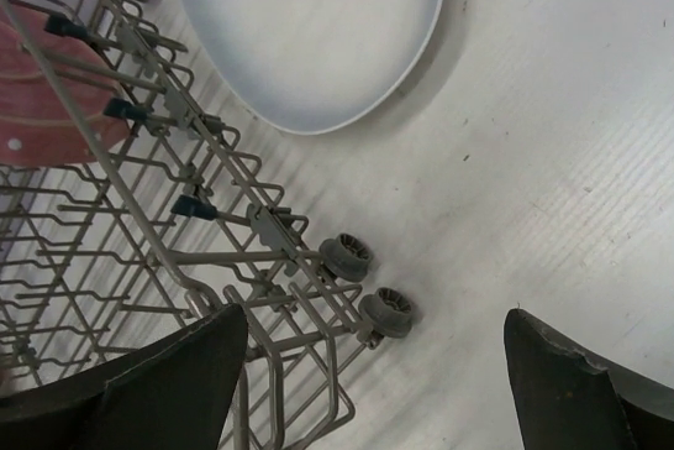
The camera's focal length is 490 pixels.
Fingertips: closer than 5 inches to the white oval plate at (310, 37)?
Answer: No
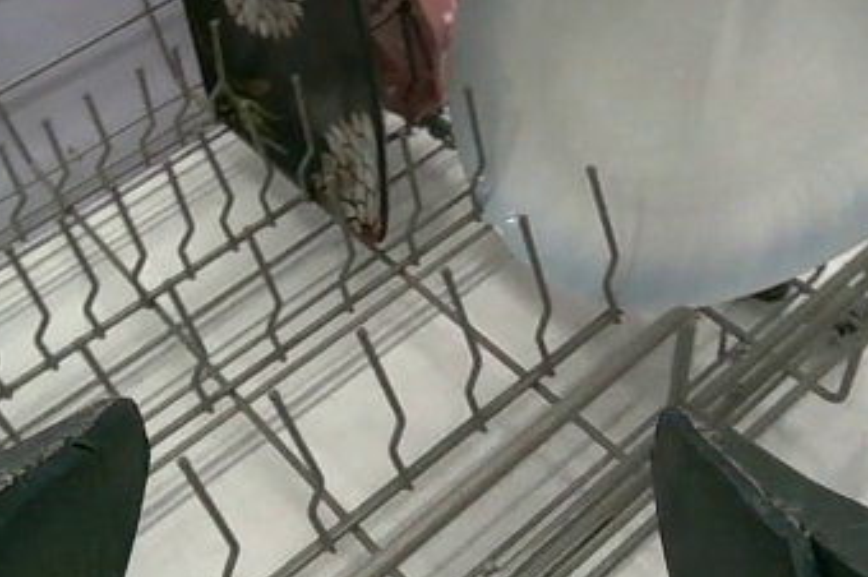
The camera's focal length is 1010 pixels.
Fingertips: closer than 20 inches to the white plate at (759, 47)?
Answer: Yes
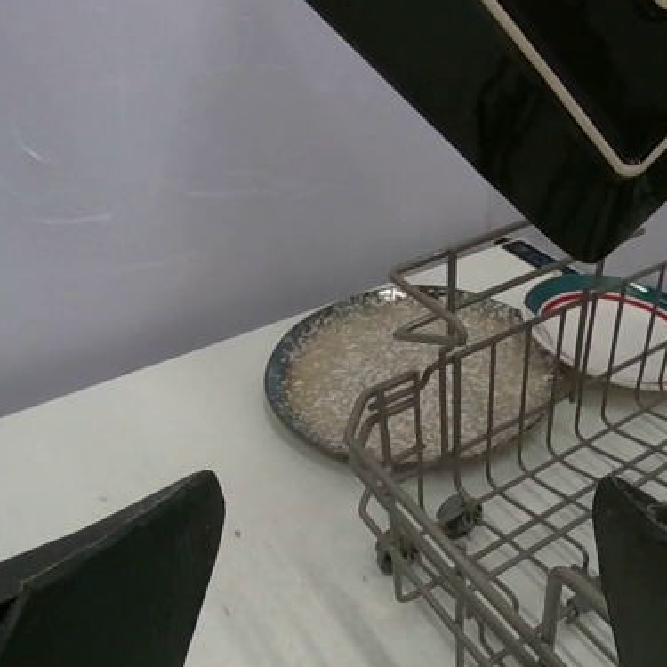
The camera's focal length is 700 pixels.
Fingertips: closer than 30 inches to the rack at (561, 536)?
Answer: Yes
